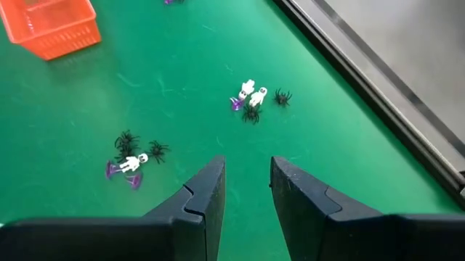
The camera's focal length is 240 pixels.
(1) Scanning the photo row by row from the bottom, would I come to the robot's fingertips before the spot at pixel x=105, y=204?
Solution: no
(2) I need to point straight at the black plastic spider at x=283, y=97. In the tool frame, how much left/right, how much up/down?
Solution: right: 7 centimeters / down: 3 centimeters
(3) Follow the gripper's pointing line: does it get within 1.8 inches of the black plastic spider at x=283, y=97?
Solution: no
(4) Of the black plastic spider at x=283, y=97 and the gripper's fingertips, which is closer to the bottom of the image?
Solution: the gripper's fingertips
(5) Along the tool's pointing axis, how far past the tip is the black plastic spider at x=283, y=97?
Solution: 27 centimeters
